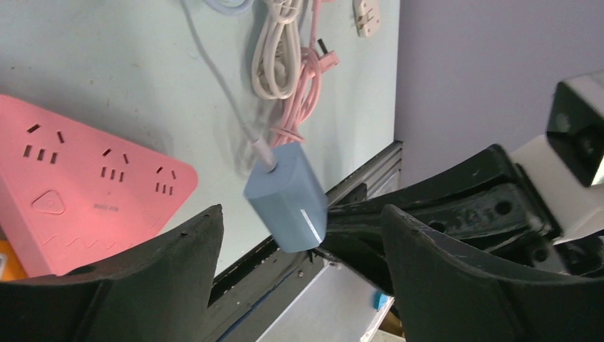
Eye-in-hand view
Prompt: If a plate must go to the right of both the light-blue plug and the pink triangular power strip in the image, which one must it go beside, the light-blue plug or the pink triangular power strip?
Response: The light-blue plug

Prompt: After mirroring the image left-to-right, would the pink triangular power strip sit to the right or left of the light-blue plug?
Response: Right

